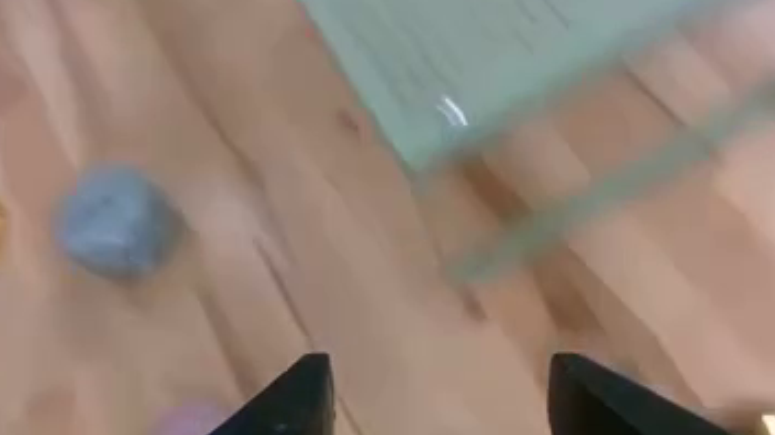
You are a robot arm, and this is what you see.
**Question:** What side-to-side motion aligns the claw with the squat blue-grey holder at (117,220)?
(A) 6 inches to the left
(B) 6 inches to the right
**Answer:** (A) 6 inches to the left

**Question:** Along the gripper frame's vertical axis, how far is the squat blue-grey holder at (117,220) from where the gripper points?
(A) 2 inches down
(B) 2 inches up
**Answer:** (A) 2 inches down

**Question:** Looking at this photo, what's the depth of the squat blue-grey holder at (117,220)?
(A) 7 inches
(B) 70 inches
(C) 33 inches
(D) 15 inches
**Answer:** (D) 15 inches

